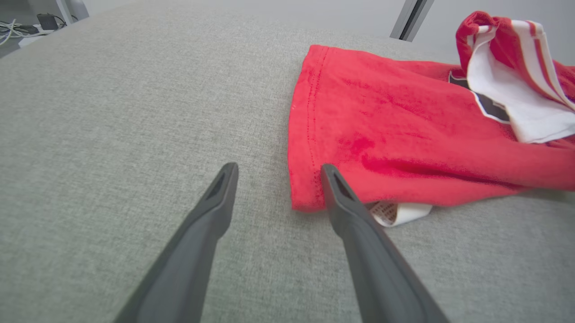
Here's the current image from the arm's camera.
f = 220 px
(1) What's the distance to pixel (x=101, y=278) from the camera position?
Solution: About 0.098 m
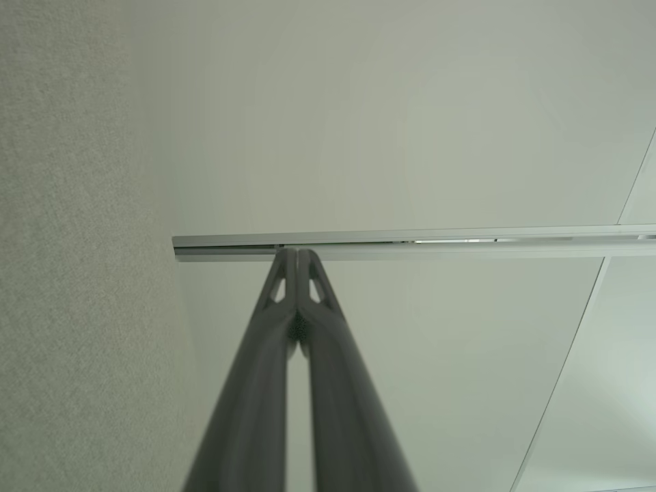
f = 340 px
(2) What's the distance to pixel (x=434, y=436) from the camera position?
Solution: About 1.086 m
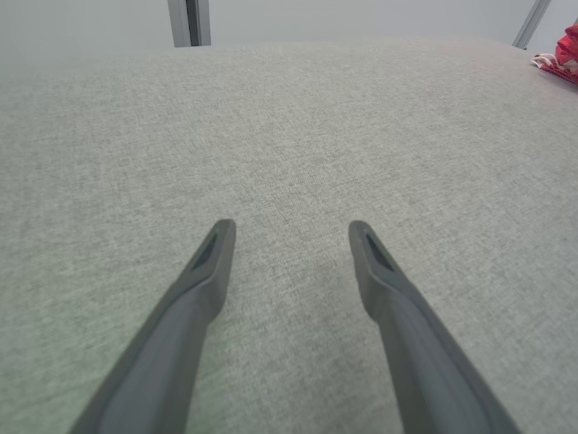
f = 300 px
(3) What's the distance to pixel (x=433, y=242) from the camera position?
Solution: About 0.133 m
